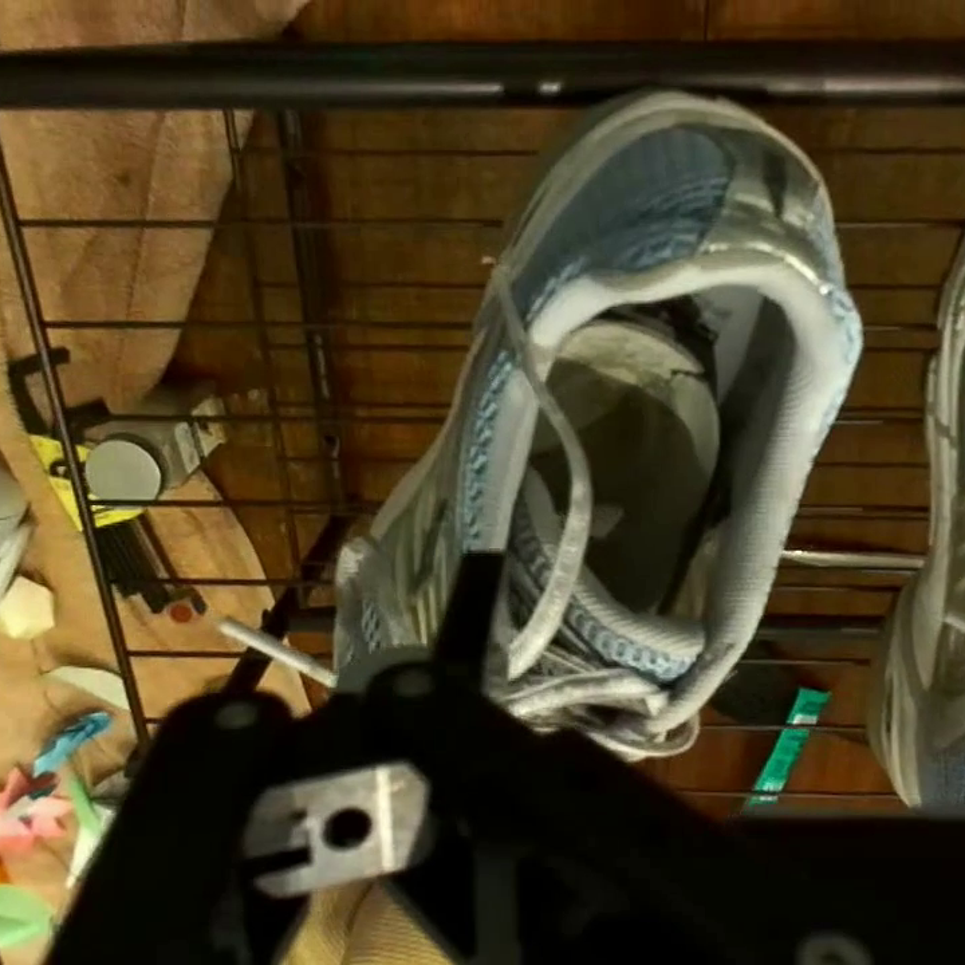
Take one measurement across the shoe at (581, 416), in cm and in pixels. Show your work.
Real span ~ 8.0 cm
Opposite edges: (468, 357), (789, 525)
Apparent span = sqrt((789 - 468)**2 + (525 - 357)**2) = 362 px
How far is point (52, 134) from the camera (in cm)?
56.1
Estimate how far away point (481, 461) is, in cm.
20.5
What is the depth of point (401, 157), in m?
0.57
